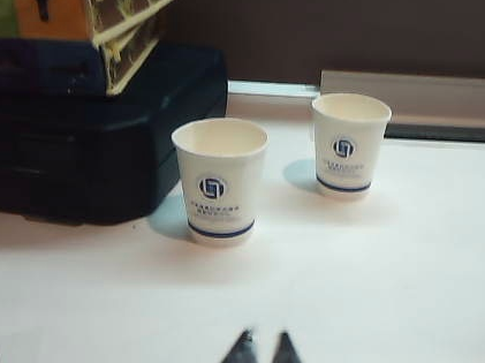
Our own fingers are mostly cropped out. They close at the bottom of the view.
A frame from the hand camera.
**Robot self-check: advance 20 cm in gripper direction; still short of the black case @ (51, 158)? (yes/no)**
Yes.

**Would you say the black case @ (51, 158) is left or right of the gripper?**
Left.

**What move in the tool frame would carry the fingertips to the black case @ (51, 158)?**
20.2 cm to the left, 13.1 cm down and 28.9 cm forward.

